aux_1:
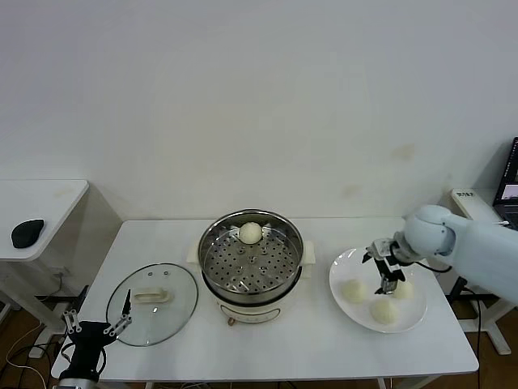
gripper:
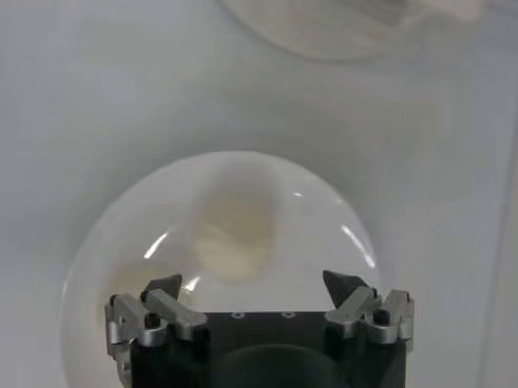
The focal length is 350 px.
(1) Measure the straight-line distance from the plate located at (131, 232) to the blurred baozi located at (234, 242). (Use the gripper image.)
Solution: 3.9 in
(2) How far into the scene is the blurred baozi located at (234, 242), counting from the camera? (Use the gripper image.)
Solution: 13.4 in
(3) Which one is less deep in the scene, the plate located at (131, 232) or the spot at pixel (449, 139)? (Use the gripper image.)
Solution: the plate located at (131, 232)
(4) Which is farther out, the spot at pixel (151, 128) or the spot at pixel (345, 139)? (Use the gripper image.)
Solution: the spot at pixel (345, 139)
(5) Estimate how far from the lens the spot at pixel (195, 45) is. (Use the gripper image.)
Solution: 13.2 in
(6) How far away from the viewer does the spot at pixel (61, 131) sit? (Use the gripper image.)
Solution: 11.7 in
